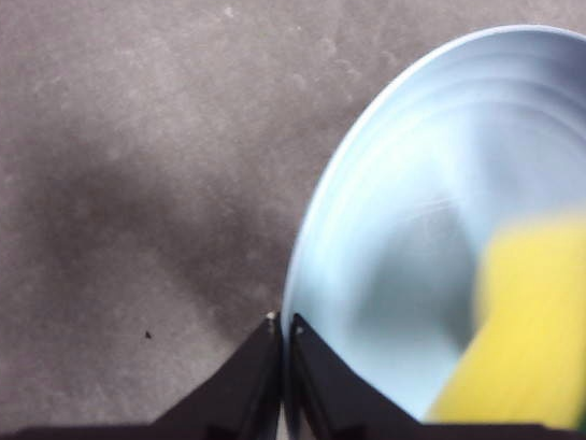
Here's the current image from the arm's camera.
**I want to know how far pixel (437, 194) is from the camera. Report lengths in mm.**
174 millimeters or so.

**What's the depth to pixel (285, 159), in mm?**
Looks like 306 millimeters.

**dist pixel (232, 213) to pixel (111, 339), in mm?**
~94 millimeters

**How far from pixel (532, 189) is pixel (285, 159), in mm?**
Around 154 millimeters.

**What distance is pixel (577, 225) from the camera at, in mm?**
182 millimeters or so.

